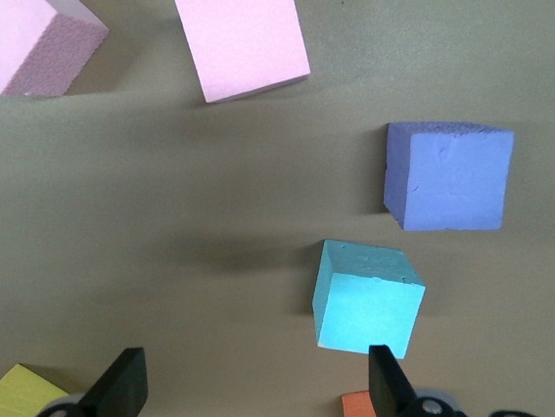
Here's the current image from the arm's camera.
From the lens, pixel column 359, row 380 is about thirty-three centimetres away.
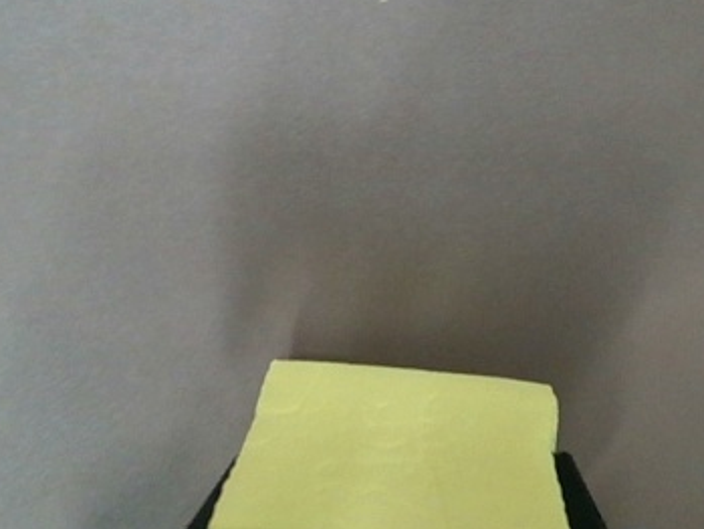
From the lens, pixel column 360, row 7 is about sixteen centimetres away.
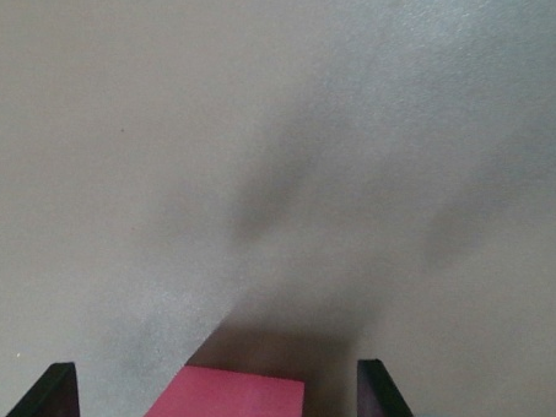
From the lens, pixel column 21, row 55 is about twenty-three centimetres away.
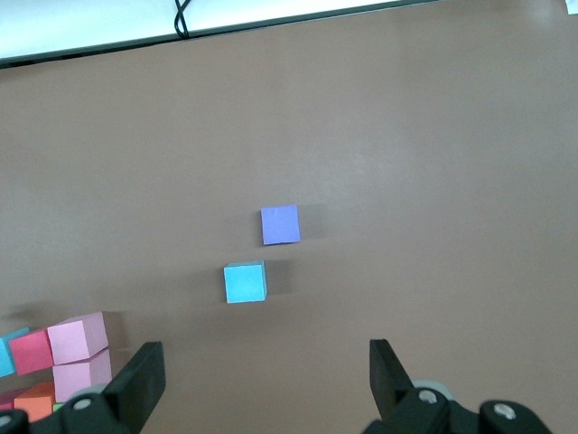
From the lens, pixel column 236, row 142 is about sixty-two centimetres away.
